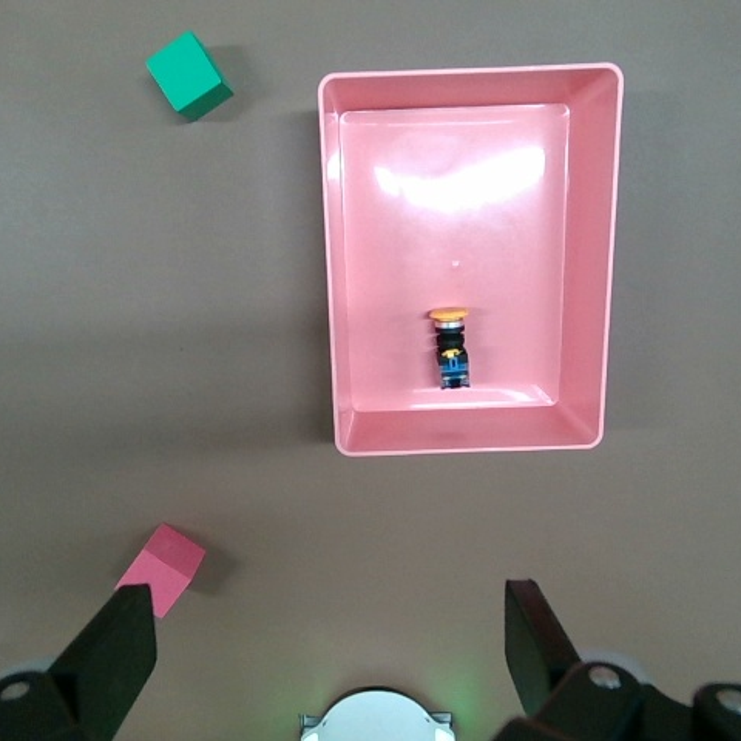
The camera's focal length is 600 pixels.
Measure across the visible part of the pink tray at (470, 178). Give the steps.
True span ≈ 32.4 cm
Edges: (469, 70), (483, 449)
Span in pixels = √((483 − 469)² + (449 − 70)²) = 379 px
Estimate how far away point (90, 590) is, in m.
0.692
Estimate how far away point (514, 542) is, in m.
0.670
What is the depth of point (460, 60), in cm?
54.9
